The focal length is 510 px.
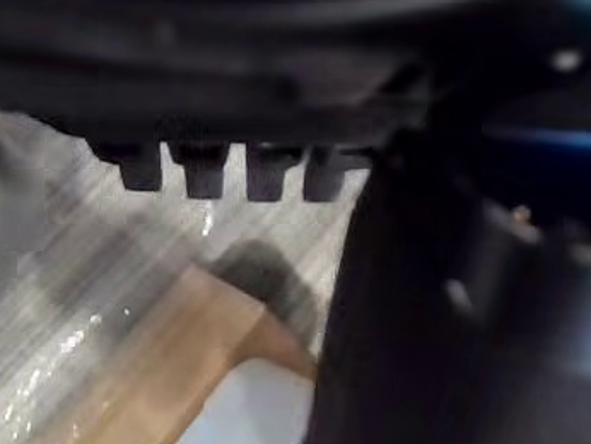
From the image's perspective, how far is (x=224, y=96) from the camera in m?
0.06

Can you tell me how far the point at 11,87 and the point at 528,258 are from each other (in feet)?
0.19

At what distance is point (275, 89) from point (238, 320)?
48.9 cm

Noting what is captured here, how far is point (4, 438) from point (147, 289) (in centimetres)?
25.7

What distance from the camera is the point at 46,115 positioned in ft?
0.23

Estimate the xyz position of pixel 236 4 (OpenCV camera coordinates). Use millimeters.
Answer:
(-6, -21, 50)

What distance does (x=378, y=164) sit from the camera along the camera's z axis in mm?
59

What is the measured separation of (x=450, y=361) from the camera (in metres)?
0.05

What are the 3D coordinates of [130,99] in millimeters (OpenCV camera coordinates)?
(-21, -16, 64)

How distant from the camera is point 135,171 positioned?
112 millimetres

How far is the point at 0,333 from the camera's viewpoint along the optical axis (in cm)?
59.1

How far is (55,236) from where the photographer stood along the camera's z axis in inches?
23.97

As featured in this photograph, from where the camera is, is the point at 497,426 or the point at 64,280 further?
the point at 64,280

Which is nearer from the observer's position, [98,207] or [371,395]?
[371,395]

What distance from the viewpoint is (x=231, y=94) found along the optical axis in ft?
0.20

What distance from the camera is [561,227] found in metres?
0.04

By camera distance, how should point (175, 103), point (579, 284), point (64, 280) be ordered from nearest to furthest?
point (579, 284), point (175, 103), point (64, 280)

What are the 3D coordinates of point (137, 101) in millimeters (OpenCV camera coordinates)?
(-21, -15, 64)

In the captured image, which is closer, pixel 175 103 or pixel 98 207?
pixel 175 103

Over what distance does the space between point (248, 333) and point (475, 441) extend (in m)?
0.47

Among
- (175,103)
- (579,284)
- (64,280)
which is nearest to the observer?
(579,284)

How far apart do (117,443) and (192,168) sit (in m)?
0.49
